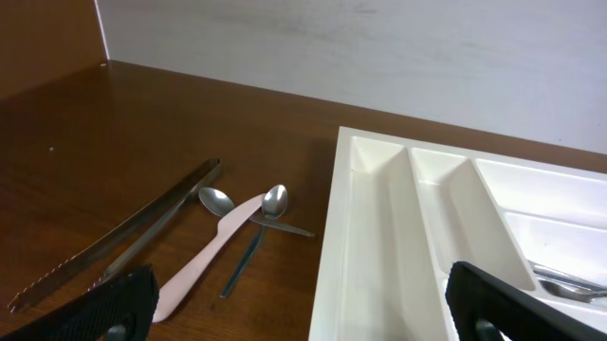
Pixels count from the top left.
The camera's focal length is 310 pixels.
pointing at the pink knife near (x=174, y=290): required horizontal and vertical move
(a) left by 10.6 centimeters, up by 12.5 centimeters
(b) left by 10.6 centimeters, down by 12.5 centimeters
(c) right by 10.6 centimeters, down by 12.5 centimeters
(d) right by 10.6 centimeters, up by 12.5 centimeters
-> b
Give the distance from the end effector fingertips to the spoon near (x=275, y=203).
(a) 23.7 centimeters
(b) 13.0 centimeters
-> a
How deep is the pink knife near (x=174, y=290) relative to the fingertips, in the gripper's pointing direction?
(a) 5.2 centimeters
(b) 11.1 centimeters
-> b
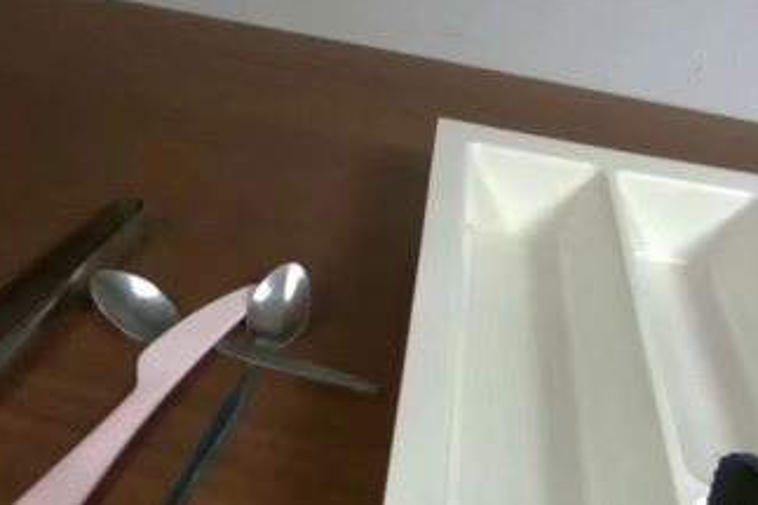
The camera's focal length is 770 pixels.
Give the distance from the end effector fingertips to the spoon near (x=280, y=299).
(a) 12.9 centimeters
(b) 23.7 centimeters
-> b
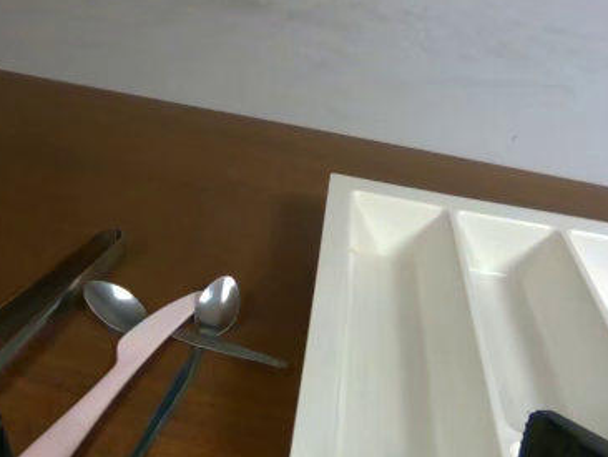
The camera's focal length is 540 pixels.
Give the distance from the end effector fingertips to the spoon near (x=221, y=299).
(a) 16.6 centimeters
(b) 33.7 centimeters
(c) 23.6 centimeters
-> c
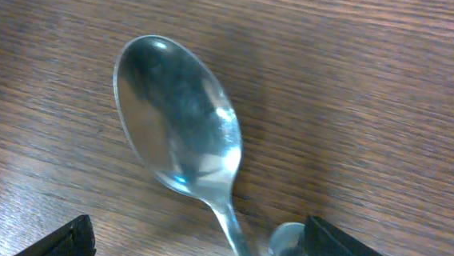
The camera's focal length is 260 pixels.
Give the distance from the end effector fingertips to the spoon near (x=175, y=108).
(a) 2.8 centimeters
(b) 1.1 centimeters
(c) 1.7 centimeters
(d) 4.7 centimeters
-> d
